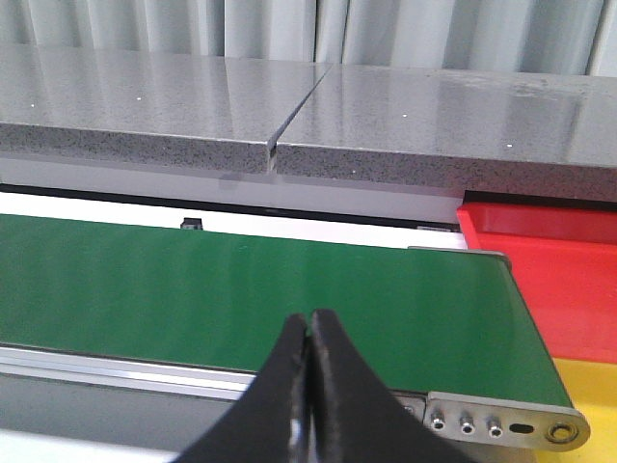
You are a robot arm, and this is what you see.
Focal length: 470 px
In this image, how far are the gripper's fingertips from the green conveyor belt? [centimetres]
20.2 cm from the fingertips.
